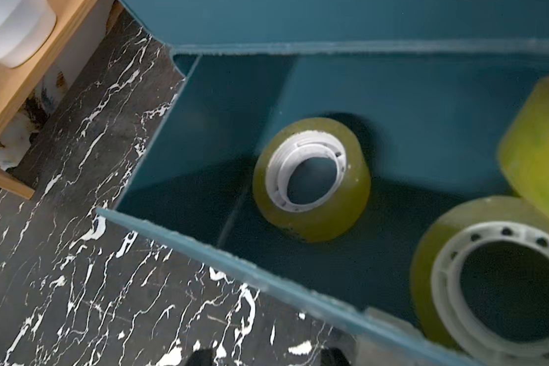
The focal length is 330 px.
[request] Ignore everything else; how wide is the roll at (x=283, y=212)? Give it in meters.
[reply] roughly 0.056m
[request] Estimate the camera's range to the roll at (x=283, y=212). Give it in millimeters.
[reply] The depth is 156mm.
